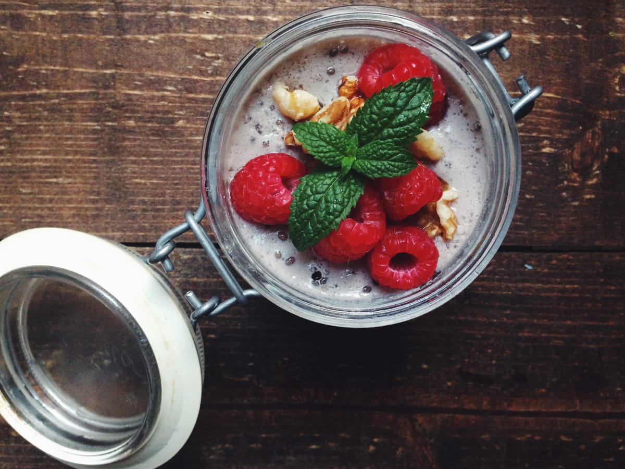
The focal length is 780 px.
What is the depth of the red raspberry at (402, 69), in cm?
22.9
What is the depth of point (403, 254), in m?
0.227
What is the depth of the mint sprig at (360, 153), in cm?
21.9
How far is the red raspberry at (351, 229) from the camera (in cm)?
22.1
